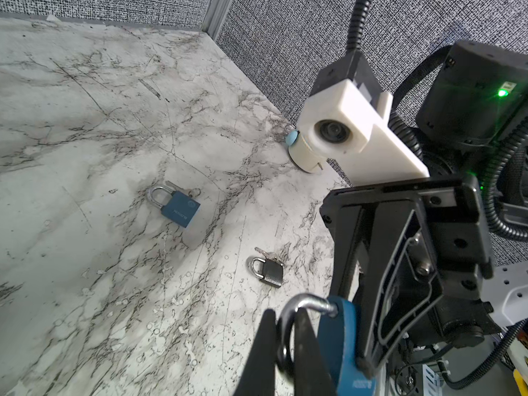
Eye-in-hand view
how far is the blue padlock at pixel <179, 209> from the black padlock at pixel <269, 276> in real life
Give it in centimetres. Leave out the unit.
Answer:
14.3
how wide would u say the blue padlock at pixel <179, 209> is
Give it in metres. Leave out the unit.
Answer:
0.035
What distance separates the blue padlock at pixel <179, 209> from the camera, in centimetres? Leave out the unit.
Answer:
30.6
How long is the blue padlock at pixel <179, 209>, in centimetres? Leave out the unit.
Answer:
6.6
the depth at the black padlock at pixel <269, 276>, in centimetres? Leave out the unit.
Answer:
33.2
